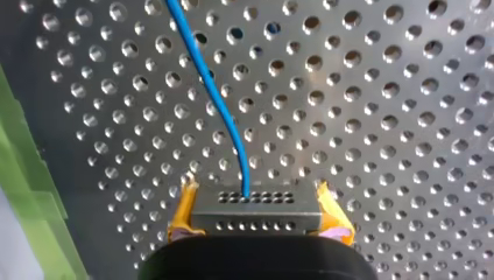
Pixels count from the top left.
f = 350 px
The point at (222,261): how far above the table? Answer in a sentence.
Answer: The point at (222,261) is 13.6 cm above the table.
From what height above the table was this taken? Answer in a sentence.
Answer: The camera is 19.1 cm above the table.
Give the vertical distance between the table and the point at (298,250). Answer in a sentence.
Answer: The point at (298,250) is 13.3 cm above the table.
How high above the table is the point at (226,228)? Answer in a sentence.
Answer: Measured up from the table, the point at (226,228) is at 11.1 cm.
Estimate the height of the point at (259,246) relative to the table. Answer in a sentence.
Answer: Measured up from the table, the point at (259,246) is at 13.1 cm.
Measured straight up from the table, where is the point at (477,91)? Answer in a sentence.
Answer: Relative to the table, the height of the point at (477,91) is 0.0 cm.
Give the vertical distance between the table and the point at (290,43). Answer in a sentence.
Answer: Relative to the table, the height of the point at (290,43) is 0.0 cm.
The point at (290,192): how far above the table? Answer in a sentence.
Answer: Relative to the table, the height of the point at (290,192) is 9.3 cm.
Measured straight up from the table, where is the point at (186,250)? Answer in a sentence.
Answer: The point at (186,250) is 13.4 cm above the table.
